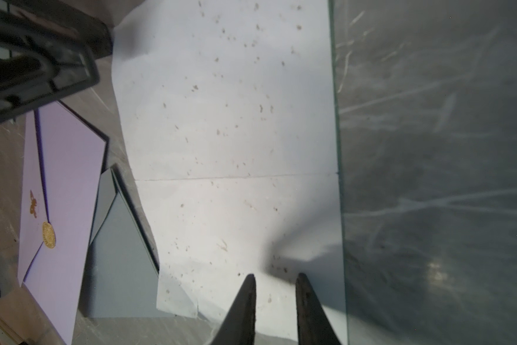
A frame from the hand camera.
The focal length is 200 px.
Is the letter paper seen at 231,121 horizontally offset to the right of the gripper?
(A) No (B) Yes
A
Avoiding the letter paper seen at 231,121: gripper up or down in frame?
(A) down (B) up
A
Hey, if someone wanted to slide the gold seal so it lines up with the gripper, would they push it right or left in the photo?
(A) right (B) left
A
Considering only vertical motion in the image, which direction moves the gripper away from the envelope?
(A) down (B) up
A
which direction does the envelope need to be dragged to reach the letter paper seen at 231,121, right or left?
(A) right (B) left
A
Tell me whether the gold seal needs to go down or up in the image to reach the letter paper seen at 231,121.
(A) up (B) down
A
